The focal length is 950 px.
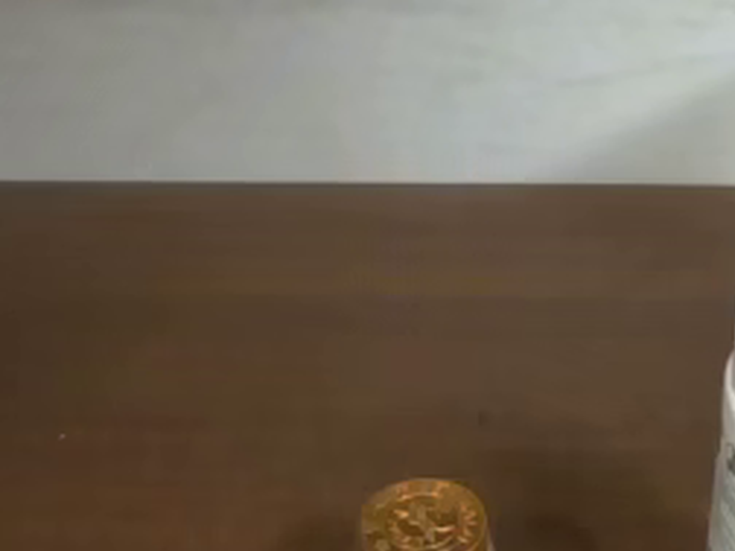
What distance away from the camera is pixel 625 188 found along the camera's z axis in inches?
24.01

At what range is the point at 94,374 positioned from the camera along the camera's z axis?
47.0cm

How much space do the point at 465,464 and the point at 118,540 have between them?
0.13m

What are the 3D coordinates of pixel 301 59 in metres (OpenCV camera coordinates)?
(-0.039, -0.136, 0.621)

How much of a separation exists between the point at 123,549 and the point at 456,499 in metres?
0.14

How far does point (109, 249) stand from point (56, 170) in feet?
0.43

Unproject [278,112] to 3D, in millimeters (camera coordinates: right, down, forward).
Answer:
(-55, -106, 641)

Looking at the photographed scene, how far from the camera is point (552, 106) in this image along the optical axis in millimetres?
601

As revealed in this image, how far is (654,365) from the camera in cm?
42.8

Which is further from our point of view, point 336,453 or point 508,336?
point 508,336

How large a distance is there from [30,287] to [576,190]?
329 mm

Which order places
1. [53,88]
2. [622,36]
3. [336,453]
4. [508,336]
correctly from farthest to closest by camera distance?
1. [53,88]
2. [622,36]
3. [508,336]
4. [336,453]

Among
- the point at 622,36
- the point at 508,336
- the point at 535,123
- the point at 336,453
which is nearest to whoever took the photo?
the point at 336,453

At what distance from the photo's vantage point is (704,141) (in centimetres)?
59.1

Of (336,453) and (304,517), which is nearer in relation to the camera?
(304,517)

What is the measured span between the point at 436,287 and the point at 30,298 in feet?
0.71

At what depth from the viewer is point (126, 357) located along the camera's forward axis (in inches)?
18.92

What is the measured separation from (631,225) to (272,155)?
24.6 cm

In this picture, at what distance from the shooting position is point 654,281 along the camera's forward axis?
1.636ft

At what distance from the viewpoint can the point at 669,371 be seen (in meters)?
0.42

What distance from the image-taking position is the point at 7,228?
631 millimetres

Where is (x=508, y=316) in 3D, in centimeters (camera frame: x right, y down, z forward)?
(7.3, 2.1, 47.9)

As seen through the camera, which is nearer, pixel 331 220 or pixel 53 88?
pixel 331 220
